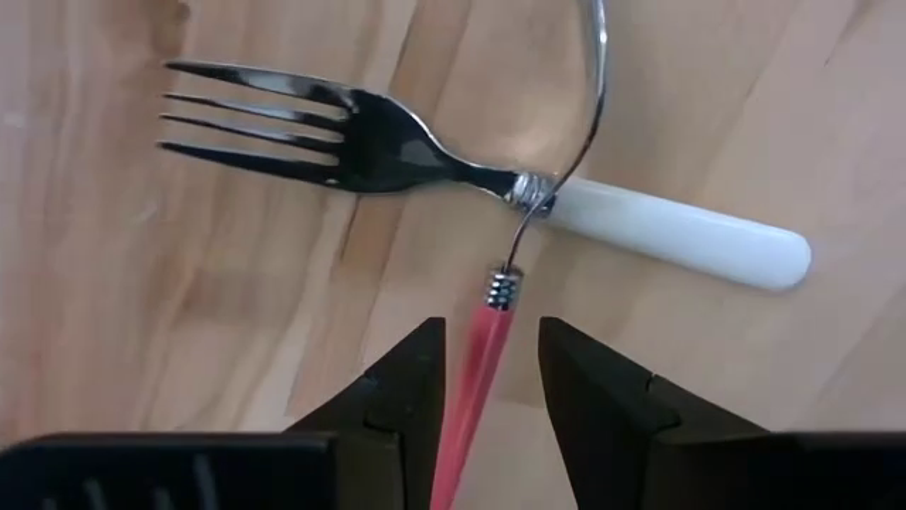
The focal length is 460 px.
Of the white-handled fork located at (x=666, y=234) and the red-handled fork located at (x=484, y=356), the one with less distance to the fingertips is the red-handled fork.
